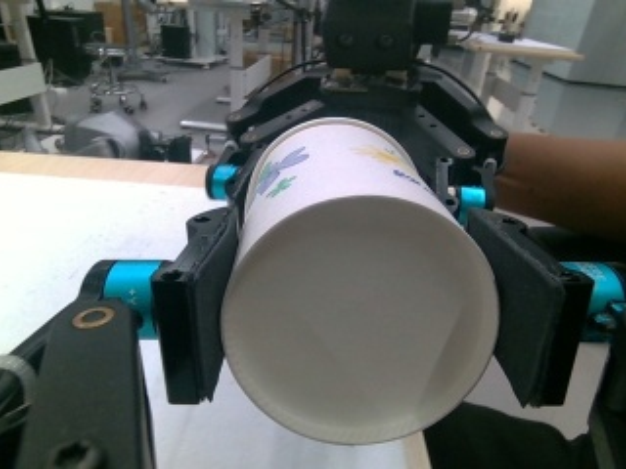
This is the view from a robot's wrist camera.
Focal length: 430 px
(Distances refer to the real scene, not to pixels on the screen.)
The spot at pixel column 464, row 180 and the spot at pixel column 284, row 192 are 0.11 m apart.
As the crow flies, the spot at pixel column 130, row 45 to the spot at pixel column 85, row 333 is 4.64 m.
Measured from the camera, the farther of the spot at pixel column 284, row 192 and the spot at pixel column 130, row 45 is the spot at pixel column 130, row 45.
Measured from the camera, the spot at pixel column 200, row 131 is 2.63 m away.
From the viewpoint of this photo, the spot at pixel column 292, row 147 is 0.13 m away.
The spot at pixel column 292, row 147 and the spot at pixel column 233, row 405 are 0.17 m apart.
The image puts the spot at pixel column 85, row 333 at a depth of 0.06 m.
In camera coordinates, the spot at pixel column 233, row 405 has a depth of 0.24 m.
